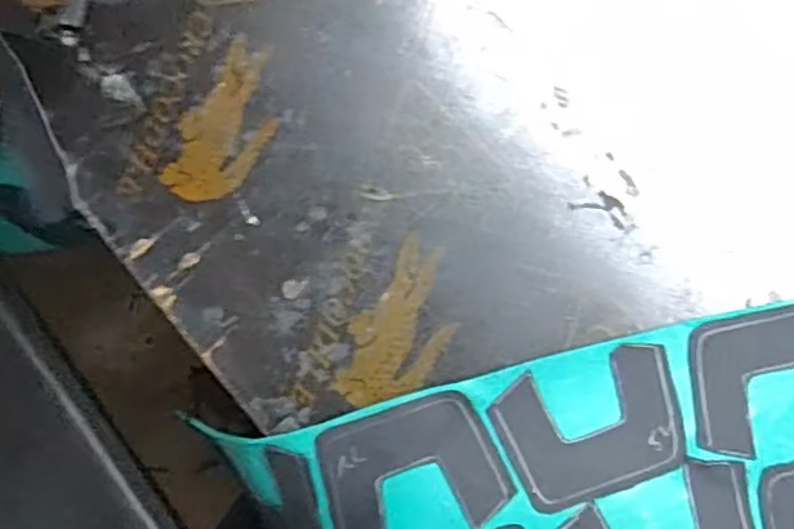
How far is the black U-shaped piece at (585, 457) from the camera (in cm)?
43.8
